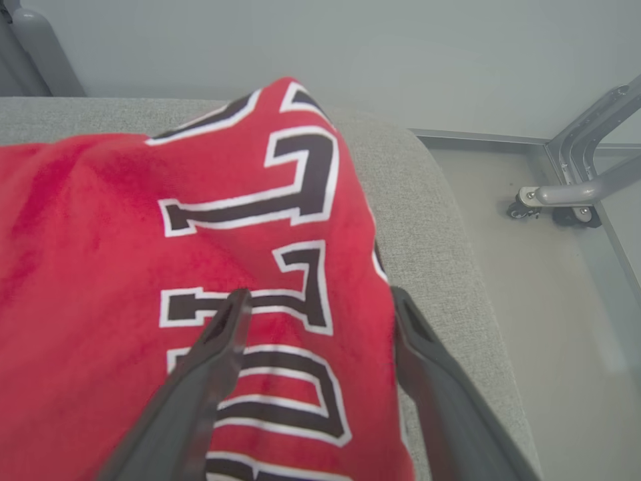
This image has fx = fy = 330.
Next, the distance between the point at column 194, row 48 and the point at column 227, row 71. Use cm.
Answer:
6.0 centimetres
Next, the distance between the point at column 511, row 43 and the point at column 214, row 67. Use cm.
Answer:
45.3 centimetres
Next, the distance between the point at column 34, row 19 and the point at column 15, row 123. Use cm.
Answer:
29.5 centimetres
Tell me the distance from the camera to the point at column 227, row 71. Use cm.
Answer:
50.9 centimetres
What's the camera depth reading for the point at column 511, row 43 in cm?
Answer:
49.5 centimetres
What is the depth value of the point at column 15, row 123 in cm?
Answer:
20.9 centimetres
